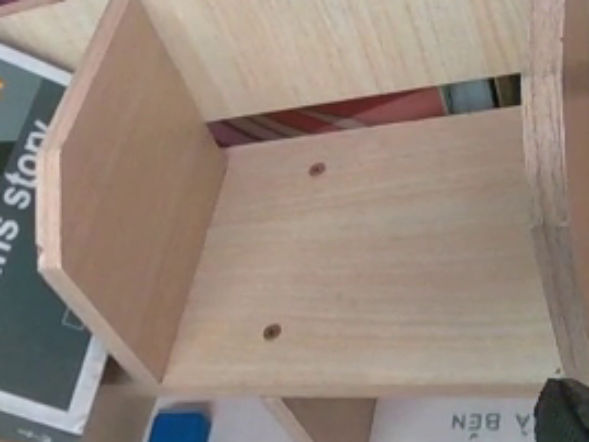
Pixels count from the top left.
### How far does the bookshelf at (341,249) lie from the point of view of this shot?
about 39.4 cm

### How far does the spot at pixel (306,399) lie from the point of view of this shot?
about 39.3 cm

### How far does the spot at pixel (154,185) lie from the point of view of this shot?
about 39.1 cm

